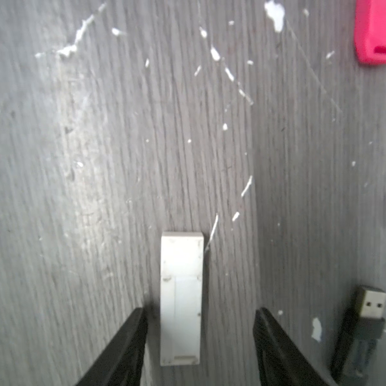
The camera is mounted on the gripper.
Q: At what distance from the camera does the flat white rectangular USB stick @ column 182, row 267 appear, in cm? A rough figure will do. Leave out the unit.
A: 9
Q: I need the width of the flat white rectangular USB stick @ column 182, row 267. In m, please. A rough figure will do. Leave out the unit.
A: 0.02
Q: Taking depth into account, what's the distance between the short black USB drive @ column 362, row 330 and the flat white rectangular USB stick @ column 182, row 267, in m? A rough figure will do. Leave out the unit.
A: 0.09
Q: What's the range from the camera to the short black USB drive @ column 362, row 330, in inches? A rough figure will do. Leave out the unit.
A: 4
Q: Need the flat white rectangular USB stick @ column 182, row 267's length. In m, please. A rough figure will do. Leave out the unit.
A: 0.06
